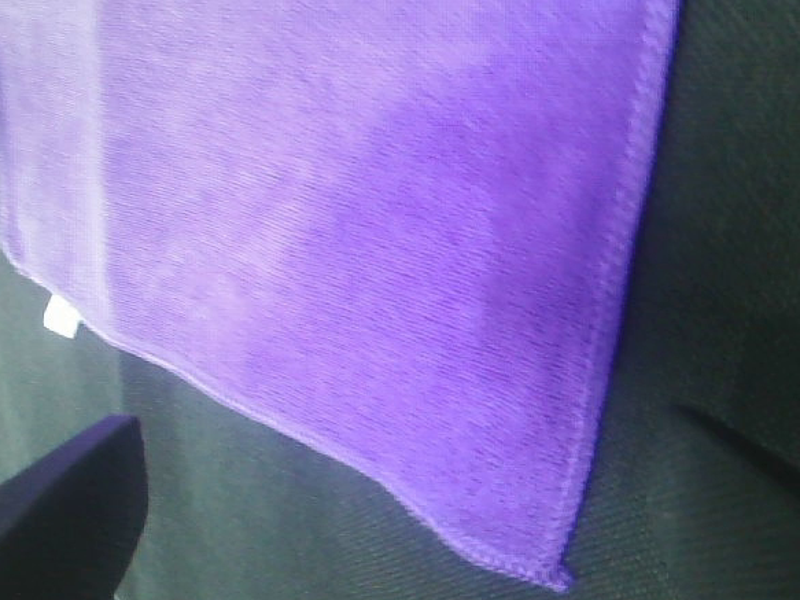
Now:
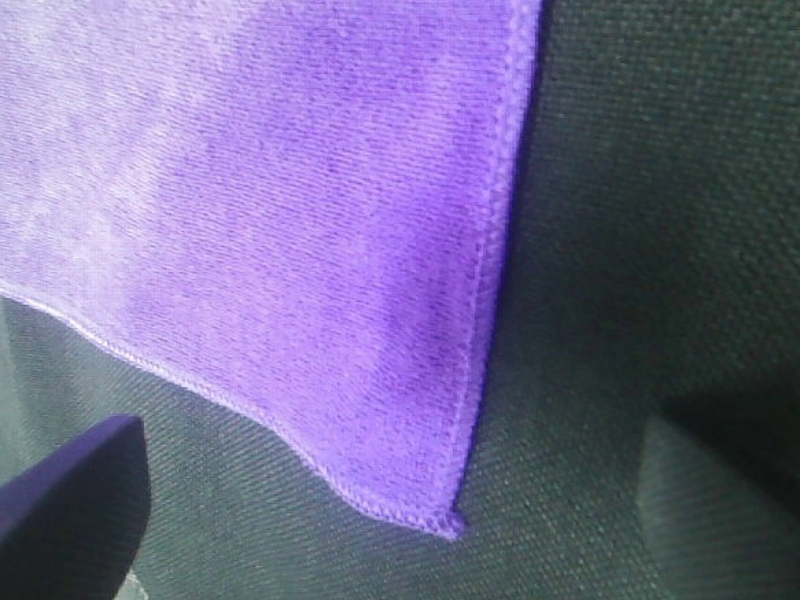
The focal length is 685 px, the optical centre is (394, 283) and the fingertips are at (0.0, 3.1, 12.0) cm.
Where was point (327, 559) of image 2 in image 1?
out of view
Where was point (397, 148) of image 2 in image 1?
[519, 226]
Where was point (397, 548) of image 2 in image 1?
out of view
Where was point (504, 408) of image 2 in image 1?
[616, 464]
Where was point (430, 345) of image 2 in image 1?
[544, 403]
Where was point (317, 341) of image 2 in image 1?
[429, 397]
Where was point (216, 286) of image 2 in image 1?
[332, 345]
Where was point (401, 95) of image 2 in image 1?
[526, 181]
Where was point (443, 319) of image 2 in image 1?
[558, 379]
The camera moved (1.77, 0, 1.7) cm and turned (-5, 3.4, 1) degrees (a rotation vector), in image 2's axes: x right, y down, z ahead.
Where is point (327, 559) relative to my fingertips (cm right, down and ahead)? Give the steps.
In image 1: out of view, so can't triangulate
Estimated depth ≈ 19.1 cm
Right of the camera = (x - centre x) · depth / focal length = (327 - 394) · 19.1 / 685 = -1.9 cm
Down from the camera = (y - centre y) · depth / focal length = (559 - 283) · 19.1 / 685 = 7.7 cm
From the fingertips = (right, down, depth) - fingertips = (-1.9, 7.7, 19.1) - (0.0, 3.1, 12.0) = (-1.9, 4.6, 7.1) cm
Between the fingers? no
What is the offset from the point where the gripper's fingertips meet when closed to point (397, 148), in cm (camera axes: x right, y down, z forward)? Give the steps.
In image 1: (519, 226)
Lens distortion: small
With the camera's turn undone = (519, 226) rotated by (5, -3.4, -1) degrees = (477, 164)
Parallax in x = 477 - 397 = 80 px
Pixels from centre = 477 - 394 = 83 px
Depth = (focal length · move right - pixels from centre · move ahead) / parallax = (685 · 1.77 - 83 · 1.7) / 80 = (1212.45 - 141.1) / 80 = 1071.35 / 80 = 13.4 cm
Right of the camera = (x - centre x) · depth / focal length = (397 - 394) · 13.4 / 685 = 0.1 cm
Down from the camera = (y - centre y) · depth / focal length = (148 - 283) · 13.4 / 685 = -2.6 cm
From the fingertips = (right, down, depth) - fingertips = (0.1, -2.6, 13.4) - (0.0, 3.1, 12.0) = (0.1, -5.7, 1.4) cm
Between the fingers? no
